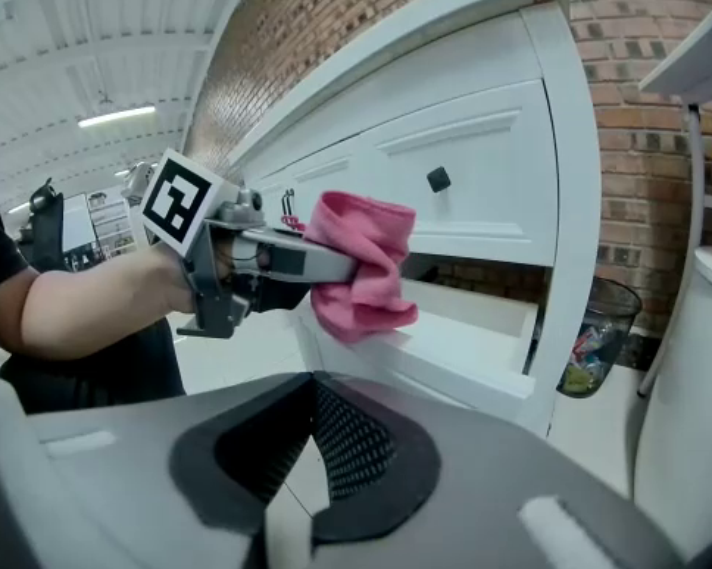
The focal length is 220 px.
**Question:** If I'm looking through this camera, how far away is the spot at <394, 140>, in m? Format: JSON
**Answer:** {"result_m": 0.321}

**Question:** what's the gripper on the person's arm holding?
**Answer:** a pink cloth

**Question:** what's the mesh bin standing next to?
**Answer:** the white drawer cabinet

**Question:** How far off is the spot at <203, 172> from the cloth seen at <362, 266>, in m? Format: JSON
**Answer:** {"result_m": 0.140}

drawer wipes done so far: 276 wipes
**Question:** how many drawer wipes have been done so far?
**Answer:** 276 wipes

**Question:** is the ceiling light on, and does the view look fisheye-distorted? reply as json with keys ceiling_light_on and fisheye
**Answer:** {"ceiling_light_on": true, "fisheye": true}

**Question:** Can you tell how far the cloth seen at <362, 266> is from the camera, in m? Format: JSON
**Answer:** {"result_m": 0.172}

